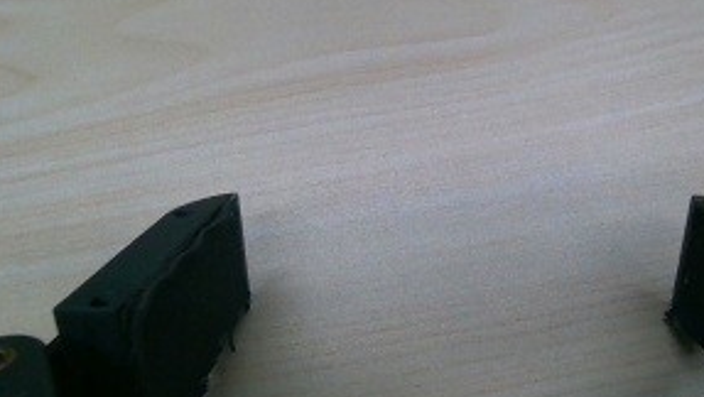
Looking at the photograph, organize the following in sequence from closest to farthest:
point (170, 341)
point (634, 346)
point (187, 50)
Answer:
point (170, 341) → point (634, 346) → point (187, 50)

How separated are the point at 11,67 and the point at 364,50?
0.090 metres

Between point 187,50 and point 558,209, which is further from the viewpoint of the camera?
point 187,50

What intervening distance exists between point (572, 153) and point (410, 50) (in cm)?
4.8

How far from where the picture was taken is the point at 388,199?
115 millimetres

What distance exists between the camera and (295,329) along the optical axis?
0.105m

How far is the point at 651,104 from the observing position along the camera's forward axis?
11.8 cm

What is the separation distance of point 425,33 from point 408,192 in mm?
46

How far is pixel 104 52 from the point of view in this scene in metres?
0.144

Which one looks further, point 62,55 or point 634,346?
point 62,55

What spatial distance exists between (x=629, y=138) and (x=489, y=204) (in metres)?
0.037

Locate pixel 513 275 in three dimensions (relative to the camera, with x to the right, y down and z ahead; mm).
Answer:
(33, 16, 104)

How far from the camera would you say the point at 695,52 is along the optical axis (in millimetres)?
123

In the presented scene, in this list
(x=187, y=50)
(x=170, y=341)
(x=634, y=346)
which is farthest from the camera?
(x=187, y=50)

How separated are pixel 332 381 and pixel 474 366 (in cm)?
2.7

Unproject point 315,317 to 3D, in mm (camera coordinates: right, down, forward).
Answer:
(-7, 23, 105)

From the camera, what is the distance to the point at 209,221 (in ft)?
0.277

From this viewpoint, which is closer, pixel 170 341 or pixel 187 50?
pixel 170 341

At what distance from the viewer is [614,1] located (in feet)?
0.439

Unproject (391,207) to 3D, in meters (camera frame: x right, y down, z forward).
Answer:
(0.009, 0.002, 0.114)

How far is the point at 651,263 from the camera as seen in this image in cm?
10.1

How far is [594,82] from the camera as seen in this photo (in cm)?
12.3
